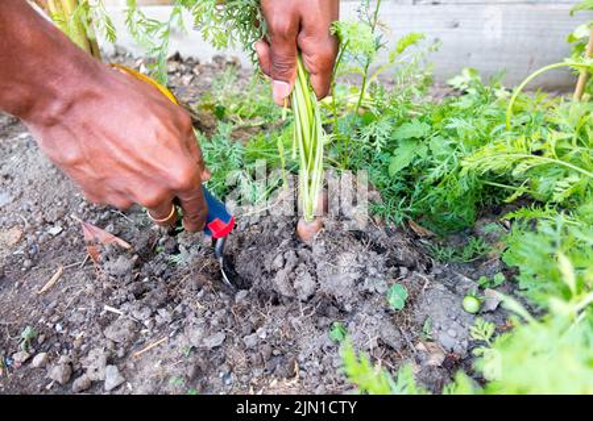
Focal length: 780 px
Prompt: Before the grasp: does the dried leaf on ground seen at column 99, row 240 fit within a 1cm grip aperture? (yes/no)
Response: No

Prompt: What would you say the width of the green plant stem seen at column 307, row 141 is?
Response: Approximately 2.5cm

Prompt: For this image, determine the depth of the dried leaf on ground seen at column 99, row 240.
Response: Approximately 68.3cm

